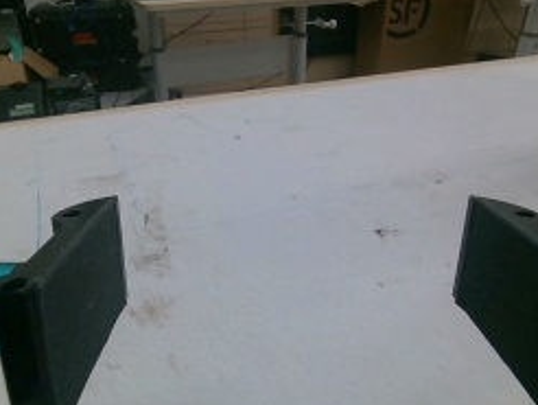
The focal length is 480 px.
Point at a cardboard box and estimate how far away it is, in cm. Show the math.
Pixel: (414, 25)
Edge pixels: (361, 16), (471, 16)
Apparent span = 471 - 361 = 110 px
Actual span ≈ 60.8 cm
Depth = focal length · actual span / apparent span = 480 · 60.8 / 110 = 265.3 cm
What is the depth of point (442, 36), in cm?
260.5
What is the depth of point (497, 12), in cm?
264.1
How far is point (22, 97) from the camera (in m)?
1.547
